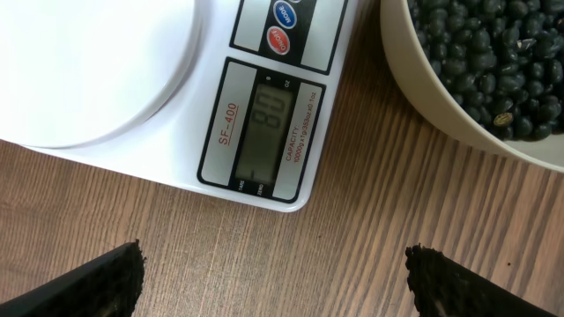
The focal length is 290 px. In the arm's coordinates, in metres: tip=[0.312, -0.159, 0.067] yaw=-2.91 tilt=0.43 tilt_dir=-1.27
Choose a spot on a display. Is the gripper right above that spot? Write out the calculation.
Display: pixel (259, 158)
Spot straight below the gripper: (284, 217)
Offset right in the image ≈ -0.014 m
Offset up in the image ≈ 0.032 m
Image right, in the arm's axes = (cos(yaw), sin(yaw)) = (cos(-2.91), sin(-2.91)) = (-0.973, -0.230)
Image up, in the arm's axes = (-sin(yaw), cos(yaw)) = (0.230, -0.973)
Move = offset right * image right + offset up * image up = -0.014 * (-0.973, -0.230) + 0.032 * (0.230, -0.973) = (0.021, -0.028) m
Goal = tip + move = (0.312, -0.159) + (0.021, -0.028) = (0.333, -0.187) m
Distance to move = sqrt(0.021^2 + (-0.028)^2) = 0.035 m
Lined up (within 0.02 m)? 0.035 >= 0.02, so no
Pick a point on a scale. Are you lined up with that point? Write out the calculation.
Scale: pixel (171, 92)
Spot straight below the gripper: (284, 217)
Offset right in the image ≈ -0.057 m
Offset up in the image ≈ 0.066 m
Image right, in the arm's axes = (cos(yaw), sin(yaw)) = (cos(-2.91), sin(-2.91)) = (-0.973, -0.230)
Image up, in the arm's axes = (-sin(yaw), cos(yaw)) = (0.230, -0.973)
Move = offset right * image right + offset up * image up = -0.057 * (-0.973, -0.230) + 0.066 * (0.230, -0.973) = (0.071, -0.051) m
Goal = tip + move = (0.312, -0.159) + (0.071, -0.051) = (0.383, -0.210) m
Distance to move = sqrt(0.071^2 + (-0.051)^2) = 0.087 m
Lined up (within 0.02 m)? 0.087 >= 0.02, so no
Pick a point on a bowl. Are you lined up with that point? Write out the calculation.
Bowl: pixel (427, 95)
Spot straight below the gripper: (284, 217)
Offset right in the image ≈ 0.063 m
Offset up in the image ≈ 0.061 m
Image right, in the arm's axes = (cos(yaw), sin(yaw)) = (cos(-2.91), sin(-2.91)) = (-0.973, -0.230)
Image up, in the arm's axes = (-sin(yaw), cos(yaw)) = (0.230, -0.973)
Move = offset right * image right + offset up * image up = 0.063 * (-0.973, -0.230) + 0.061 * (0.230, -0.973) = (-0.047, -0.074) m
Goal = tip + move = (0.312, -0.159) + (-0.047, -0.074) = (0.265, -0.233) m
Distance to move = sqrt((-0.047)^2 + (-0.074)^2) = 0.088 m
Lined up (within 0.02 m)? 0.088 >= 0.02, so no
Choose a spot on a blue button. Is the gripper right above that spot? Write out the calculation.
Blue button: pixel (285, 13)
Spot straight below the gripper: (284, 217)
Offset right in the image ≈ -0.001 m
Offset up in the image ≈ 0.110 m
Image right, in the arm's axes = (cos(yaw), sin(yaw)) = (cos(-2.91), sin(-2.91)) = (-0.973, -0.230)
Image up, in the arm's axes = (-sin(yaw), cos(yaw)) = (0.230, -0.973)
Move = offset right * image right + offset up * image up = -0.001 * (-0.973, -0.230) + 0.110 * (0.230, -0.973) = (0.026, -0.107) m
Goal = tip + move = (0.312, -0.159) + (0.026, -0.107) = (0.338, -0.266) m
Distance to move = sqrt(0.026^2 + (-0.107)^2) = 0.110 m
Lined up (within 0.02 m)? 0.110 >= 0.02, so no
